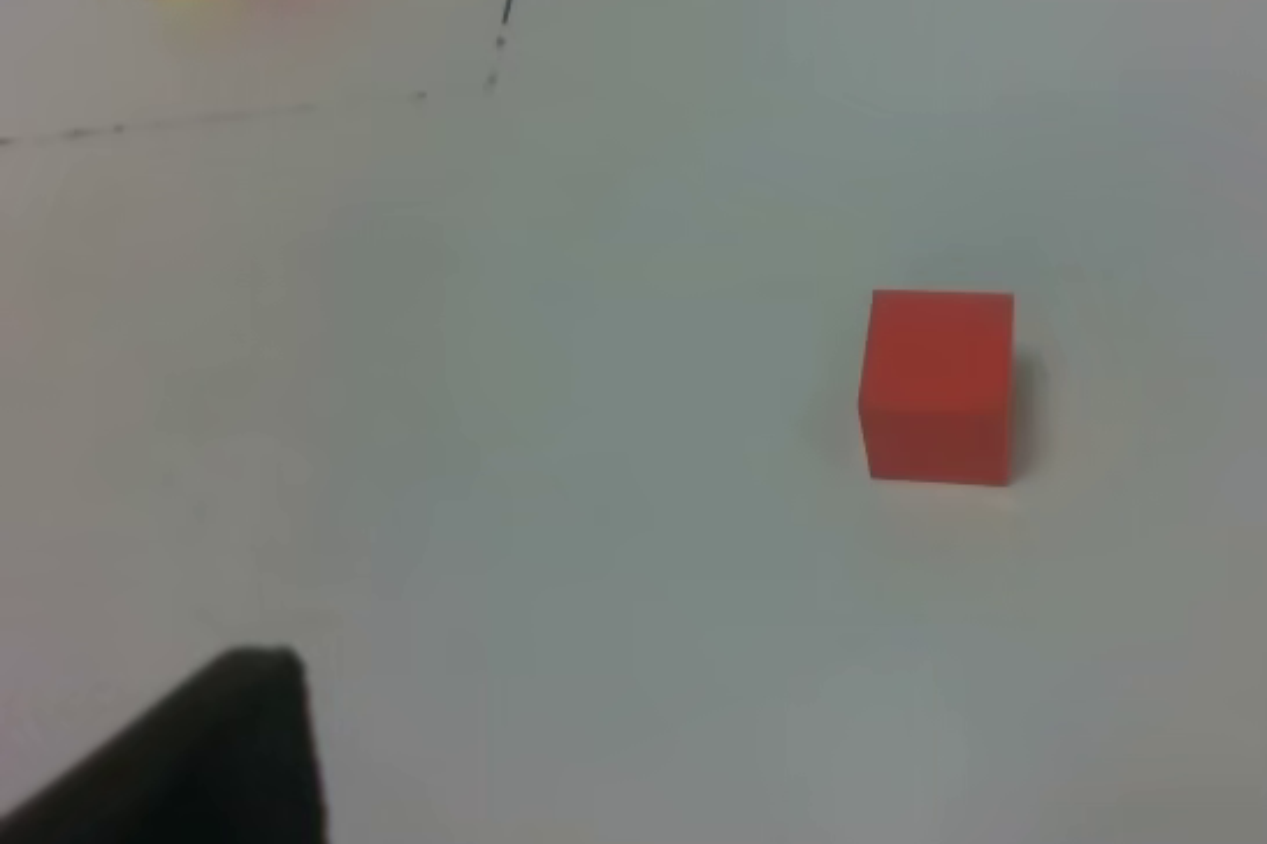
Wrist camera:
The red cube measures 4 cm across.
